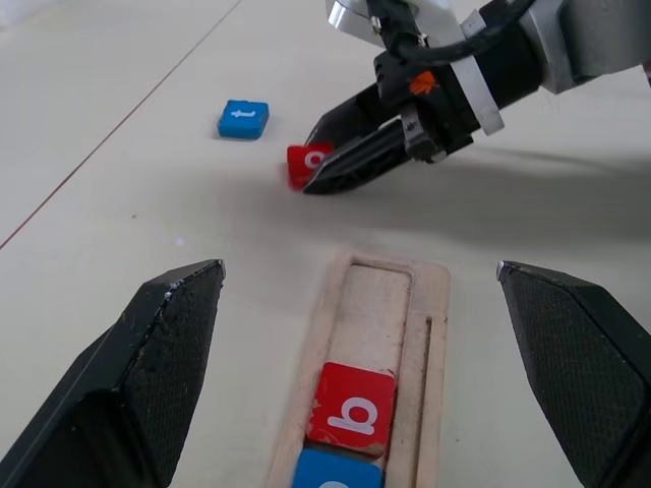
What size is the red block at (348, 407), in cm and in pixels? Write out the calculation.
True span ≈ 3.1 cm
Endpoints: (313, 399), (391, 418)
Apparent span = √((391 − 313)² + (418 − 399)²) = 80 px
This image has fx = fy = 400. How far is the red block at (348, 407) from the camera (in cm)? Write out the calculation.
Depth = focal length × true span / apparent span = 400 × 3.1 / 80 = 15.5 cm
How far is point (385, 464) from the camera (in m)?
0.149
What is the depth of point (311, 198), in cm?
24.1
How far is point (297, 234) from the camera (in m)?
0.224
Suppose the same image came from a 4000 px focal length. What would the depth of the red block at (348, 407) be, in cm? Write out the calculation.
Depth = focal length × true span / apparent span = 4000 × 3.1 / 80 = 155.0 cm
